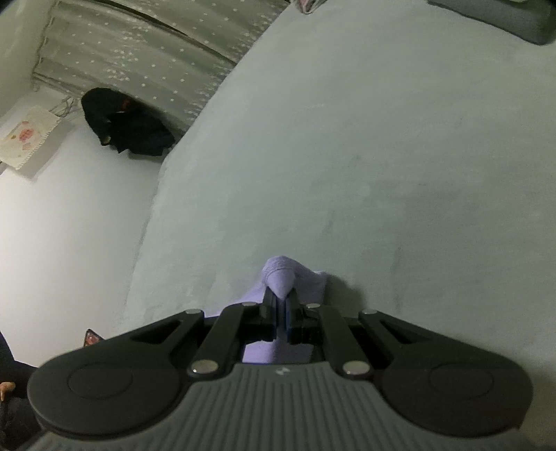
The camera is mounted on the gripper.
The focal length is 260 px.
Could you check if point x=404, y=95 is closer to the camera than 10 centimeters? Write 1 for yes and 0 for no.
0

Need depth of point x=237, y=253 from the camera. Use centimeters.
About 46.5 centimeters from the camera.

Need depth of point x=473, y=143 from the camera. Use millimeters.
Depth: 185 millimeters.

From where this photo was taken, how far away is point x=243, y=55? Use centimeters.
Point x=243, y=55 sits about 192.0 centimeters away.

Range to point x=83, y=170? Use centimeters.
Close to 185.0 centimeters.

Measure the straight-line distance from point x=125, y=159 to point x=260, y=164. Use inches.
Roughly 91.3 inches.

